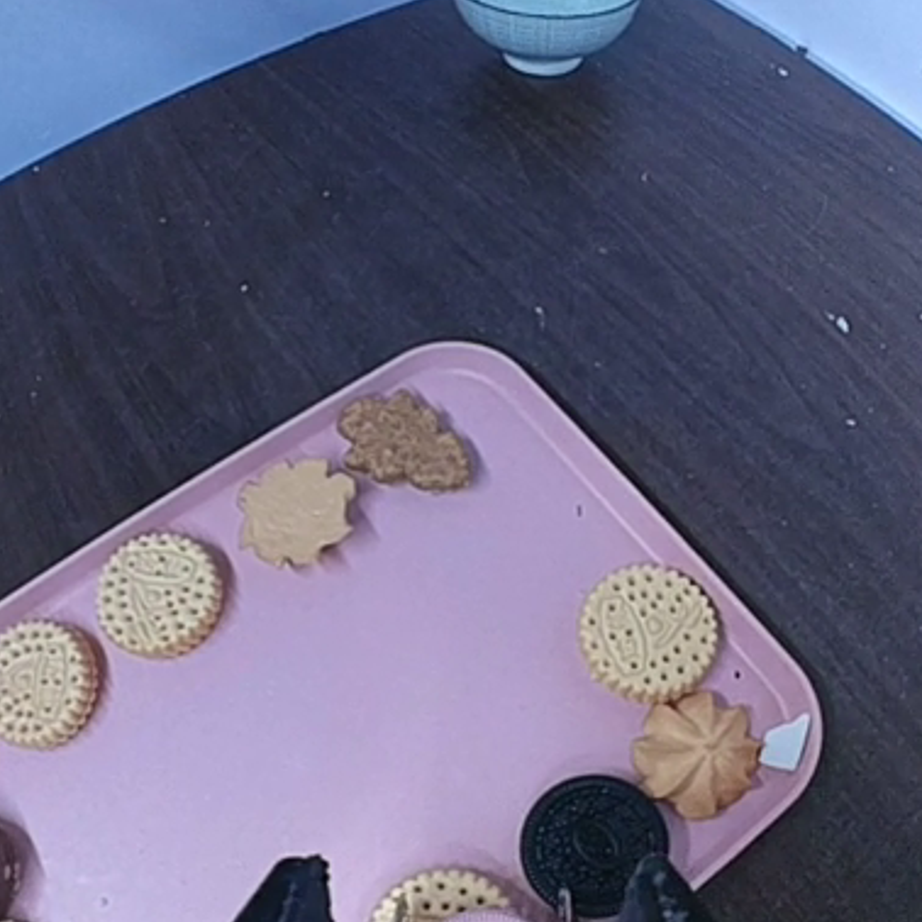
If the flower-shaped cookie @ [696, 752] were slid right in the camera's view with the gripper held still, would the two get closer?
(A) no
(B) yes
A
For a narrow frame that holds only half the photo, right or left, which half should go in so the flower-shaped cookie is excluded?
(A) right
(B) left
B
